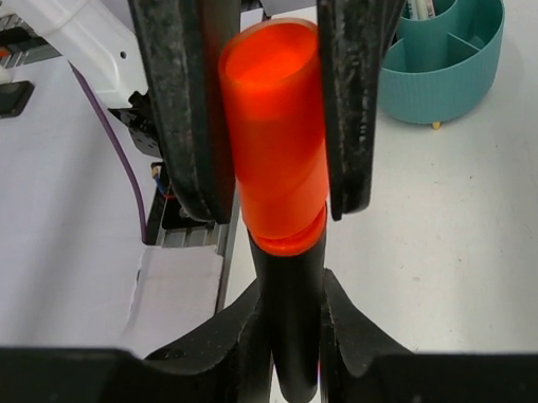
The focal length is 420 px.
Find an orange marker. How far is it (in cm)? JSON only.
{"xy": [268, 66], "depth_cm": 6.1}
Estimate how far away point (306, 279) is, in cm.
9.6
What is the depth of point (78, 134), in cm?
66.3
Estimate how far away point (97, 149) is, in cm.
63.4
